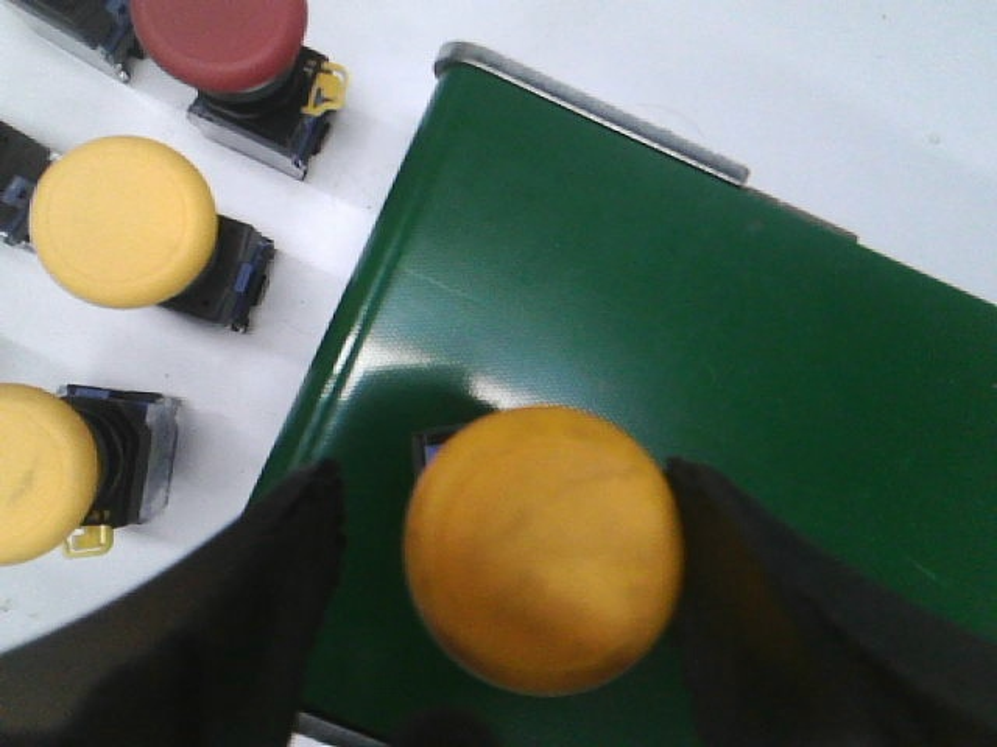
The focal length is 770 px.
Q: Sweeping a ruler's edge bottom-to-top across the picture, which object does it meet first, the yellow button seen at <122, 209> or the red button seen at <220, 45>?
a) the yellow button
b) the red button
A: a)
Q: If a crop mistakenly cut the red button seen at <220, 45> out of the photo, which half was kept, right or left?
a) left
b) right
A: b)
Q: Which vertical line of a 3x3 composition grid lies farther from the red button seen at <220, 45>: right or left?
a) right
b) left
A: a)
